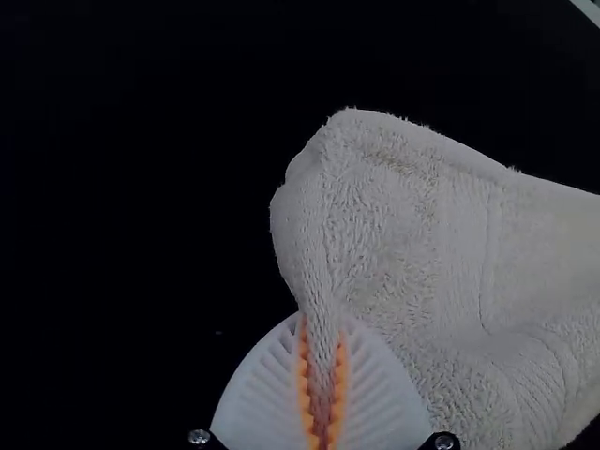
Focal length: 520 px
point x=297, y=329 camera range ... 12.1cm
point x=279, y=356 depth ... 11.3cm
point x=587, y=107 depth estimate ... 49.6cm
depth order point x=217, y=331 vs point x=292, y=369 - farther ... Point x=217, y=331
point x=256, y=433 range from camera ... 9.4cm
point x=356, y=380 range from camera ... 10.9cm
